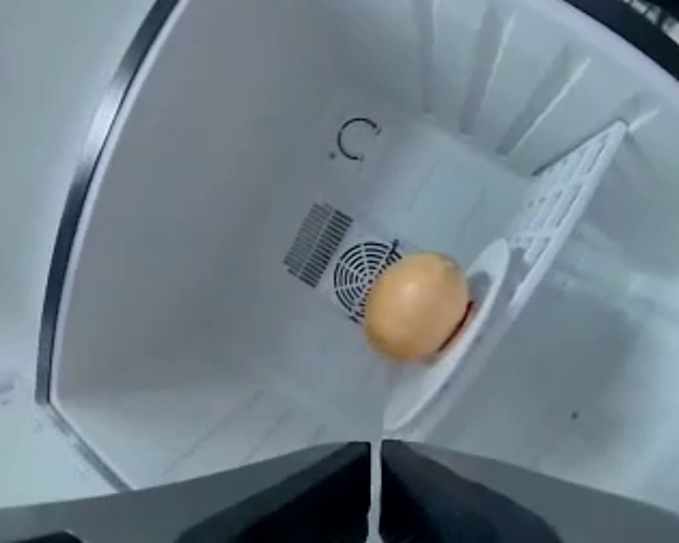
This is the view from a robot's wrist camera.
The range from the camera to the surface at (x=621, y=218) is 21.2 cm.
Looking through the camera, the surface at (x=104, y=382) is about 25.0 cm away.
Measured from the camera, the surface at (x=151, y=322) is 28.2 cm away.
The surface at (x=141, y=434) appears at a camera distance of 23.5 cm.
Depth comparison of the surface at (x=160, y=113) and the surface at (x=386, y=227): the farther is the surface at (x=386, y=227).
